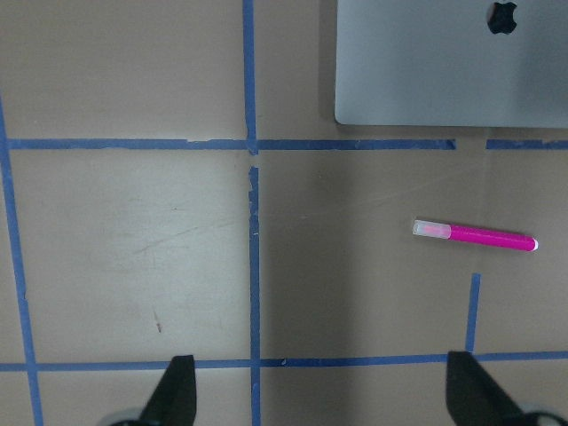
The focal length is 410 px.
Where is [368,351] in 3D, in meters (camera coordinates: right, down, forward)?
(0.092, 0.153, 0.460)

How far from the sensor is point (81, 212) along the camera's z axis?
1.352 feet

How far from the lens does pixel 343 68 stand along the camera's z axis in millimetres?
389

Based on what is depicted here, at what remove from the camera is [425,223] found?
0.425m

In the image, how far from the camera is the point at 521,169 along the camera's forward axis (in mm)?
426

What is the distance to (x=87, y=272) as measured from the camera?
1.394 ft

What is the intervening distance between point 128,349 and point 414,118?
0.383 meters

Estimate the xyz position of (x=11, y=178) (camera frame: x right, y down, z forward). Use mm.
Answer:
(-269, -35, 402)

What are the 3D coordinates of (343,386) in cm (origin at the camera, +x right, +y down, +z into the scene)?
(6.5, 19.5, 46.7)

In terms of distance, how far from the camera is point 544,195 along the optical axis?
43.3 centimetres

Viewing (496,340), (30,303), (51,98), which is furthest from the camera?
(496,340)

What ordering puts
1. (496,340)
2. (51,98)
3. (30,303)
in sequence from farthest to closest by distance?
(496,340), (30,303), (51,98)

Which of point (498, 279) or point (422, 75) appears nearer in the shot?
point (422, 75)

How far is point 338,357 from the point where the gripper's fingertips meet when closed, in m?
0.319

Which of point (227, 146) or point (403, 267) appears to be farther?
point (403, 267)

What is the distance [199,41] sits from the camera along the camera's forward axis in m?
0.385

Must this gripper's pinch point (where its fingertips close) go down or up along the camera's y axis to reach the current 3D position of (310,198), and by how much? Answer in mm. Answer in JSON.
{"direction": "up", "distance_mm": 74}

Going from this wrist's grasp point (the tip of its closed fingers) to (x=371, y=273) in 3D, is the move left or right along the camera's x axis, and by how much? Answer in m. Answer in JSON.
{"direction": "right", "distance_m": 0.079}

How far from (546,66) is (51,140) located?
48.3 cm

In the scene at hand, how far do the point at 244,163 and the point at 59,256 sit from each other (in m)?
0.212

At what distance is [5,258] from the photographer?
1.371ft

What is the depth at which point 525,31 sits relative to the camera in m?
0.388

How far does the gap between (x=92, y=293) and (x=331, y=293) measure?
25.1 cm

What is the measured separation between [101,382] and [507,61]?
53.4cm

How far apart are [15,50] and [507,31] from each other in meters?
0.460

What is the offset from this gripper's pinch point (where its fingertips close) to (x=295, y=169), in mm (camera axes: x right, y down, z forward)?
(-4, -103, 254)

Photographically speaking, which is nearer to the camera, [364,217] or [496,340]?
[364,217]
